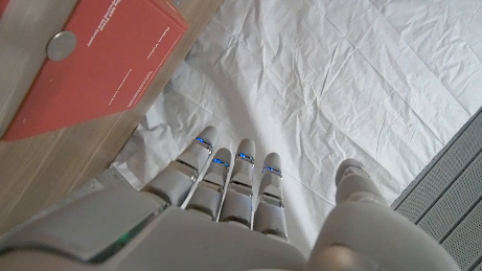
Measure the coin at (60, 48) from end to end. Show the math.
True size ≈ 2.0 cm
Opposite edges: (60, 31), (60, 60)
Size in pixels = 60 - 31 = 29 px
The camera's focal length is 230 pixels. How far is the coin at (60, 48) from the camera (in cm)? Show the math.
Depth = focal length * true size / size in pixels = 230 * 2.0 / 29 = 15.9 cm
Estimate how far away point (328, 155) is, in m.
0.78
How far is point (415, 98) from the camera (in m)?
0.76
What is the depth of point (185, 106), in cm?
68.2
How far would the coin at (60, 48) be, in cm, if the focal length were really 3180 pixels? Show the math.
Depth = focal length * true size / size in pixels = 3180 * 2.0 / 29 = 219.3 cm
